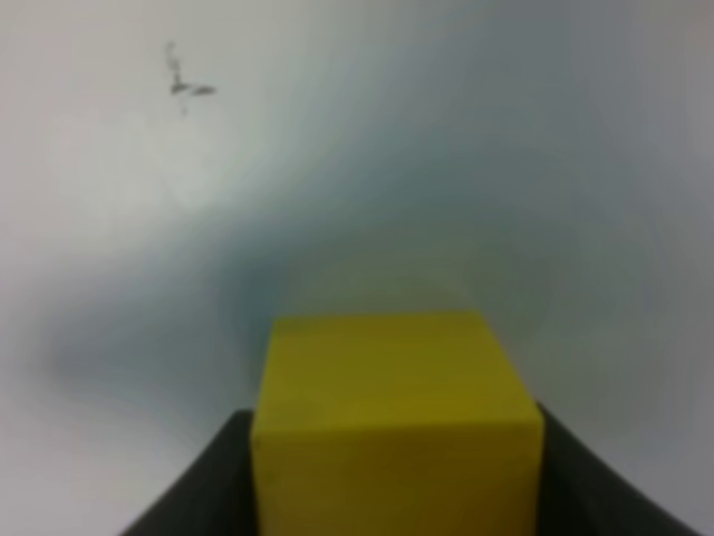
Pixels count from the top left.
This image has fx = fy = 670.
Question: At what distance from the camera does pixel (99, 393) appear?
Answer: About 14.1cm.

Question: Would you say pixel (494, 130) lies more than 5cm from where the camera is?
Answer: Yes.

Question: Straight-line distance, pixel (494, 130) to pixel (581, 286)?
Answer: About 3.7cm.

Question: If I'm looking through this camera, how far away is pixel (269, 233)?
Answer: About 13.1cm.

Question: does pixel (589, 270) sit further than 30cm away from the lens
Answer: No.

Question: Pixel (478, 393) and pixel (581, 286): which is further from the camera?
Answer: Pixel (581, 286).

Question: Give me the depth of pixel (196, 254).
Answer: About 13.2cm.

